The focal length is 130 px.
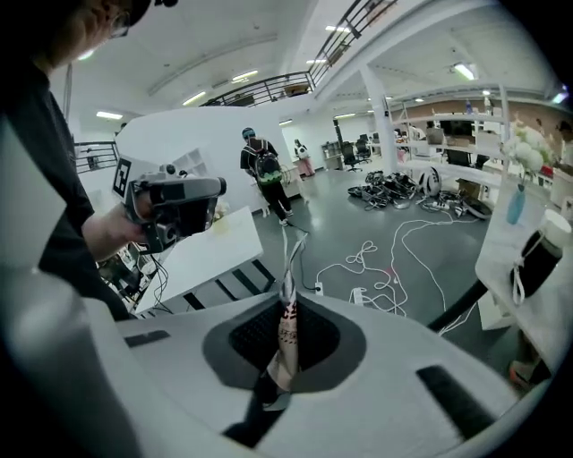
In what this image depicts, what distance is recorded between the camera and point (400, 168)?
2143 millimetres

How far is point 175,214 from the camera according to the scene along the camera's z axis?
0.532 ft

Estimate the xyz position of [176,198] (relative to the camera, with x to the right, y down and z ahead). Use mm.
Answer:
(-132, -31, 132)

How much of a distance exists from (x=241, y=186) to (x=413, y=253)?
3053mm

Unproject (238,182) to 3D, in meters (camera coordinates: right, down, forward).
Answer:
(-1.076, -0.898, 2.773)

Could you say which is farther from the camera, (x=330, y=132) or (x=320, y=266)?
(x=330, y=132)

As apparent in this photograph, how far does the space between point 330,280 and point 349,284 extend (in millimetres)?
162

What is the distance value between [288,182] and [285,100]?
9.753 feet

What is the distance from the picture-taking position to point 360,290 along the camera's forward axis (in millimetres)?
860

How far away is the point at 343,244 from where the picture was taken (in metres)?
1.385

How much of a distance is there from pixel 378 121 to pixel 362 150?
4139mm

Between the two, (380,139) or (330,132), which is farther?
(330,132)

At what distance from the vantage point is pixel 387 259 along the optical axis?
100.6 cm

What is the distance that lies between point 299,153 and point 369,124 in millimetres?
5173

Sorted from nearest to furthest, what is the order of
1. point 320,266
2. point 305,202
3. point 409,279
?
point 409,279 < point 320,266 < point 305,202

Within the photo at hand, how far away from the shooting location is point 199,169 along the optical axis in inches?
93.12

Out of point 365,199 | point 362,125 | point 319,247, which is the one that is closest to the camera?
point 319,247

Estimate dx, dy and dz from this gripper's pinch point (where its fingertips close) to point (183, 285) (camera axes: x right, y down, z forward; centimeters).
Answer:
(-40.2, 18.8, 31.5)

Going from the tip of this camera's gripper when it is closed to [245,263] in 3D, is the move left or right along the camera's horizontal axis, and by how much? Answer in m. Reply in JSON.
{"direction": "left", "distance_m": 0.136}

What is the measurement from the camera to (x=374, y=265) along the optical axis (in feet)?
3.345

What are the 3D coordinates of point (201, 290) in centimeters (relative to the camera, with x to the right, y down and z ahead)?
(-110.6, 85.1, 146.2)

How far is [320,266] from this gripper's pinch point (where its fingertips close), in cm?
123.3

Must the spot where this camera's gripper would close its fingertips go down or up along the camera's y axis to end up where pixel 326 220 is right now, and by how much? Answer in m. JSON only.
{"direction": "up", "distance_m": 0.106}

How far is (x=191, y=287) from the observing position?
15.85 inches

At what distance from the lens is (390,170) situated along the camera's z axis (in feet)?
7.179

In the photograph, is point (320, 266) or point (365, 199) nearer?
point (320, 266)

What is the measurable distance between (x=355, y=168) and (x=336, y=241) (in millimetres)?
4273
